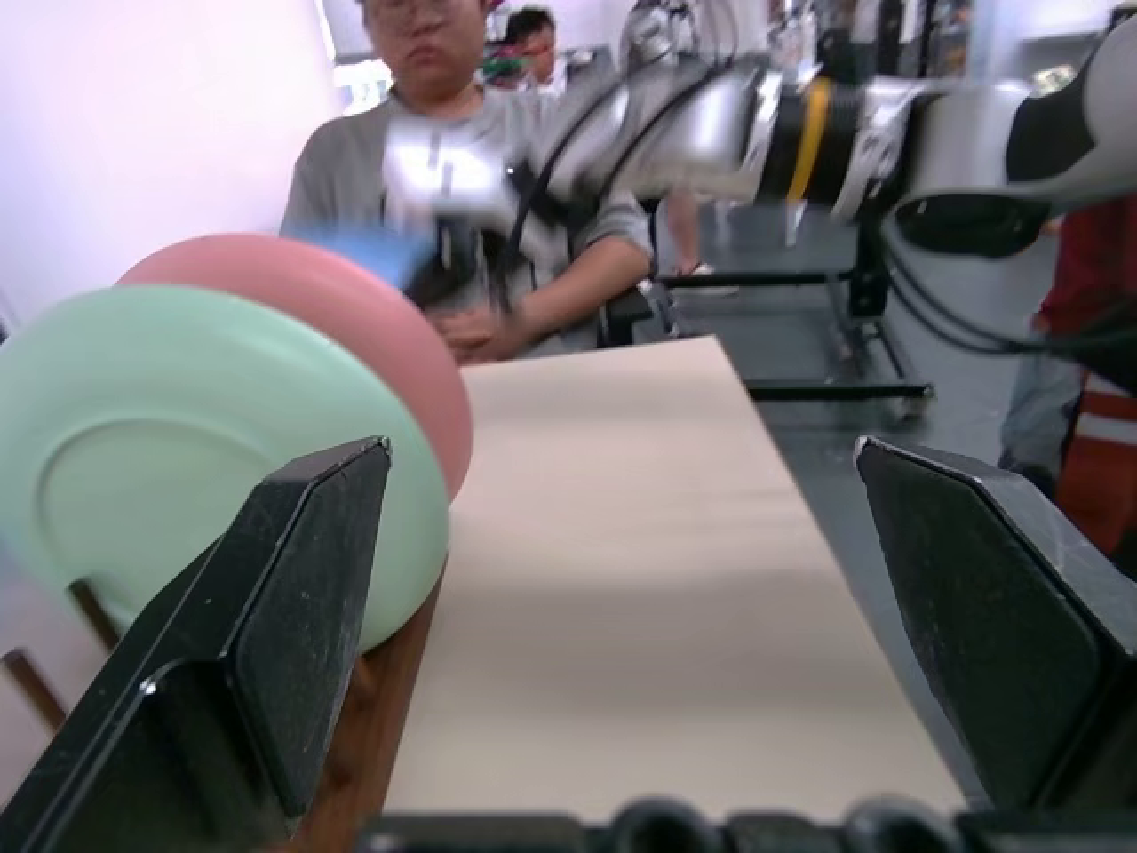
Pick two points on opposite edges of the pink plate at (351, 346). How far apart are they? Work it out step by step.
Physical span: about 15.2 cm
Endpoints: (187, 241), (472, 423)
Span in the image = sqrt((472 - 187)^2 + (423 - 241)^2) = 338 px
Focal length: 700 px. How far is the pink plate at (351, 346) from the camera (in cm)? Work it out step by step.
Distance = focal length * physical span / span in the image = 700 * 15.2 / 338 = 31.5 cm
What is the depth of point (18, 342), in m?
0.237
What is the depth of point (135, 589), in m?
0.282
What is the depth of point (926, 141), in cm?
32.3
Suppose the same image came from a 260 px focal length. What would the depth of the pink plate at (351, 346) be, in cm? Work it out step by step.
Distance = focal length * physical span / span in the image = 260 * 15.2 / 338 = 11.7 cm
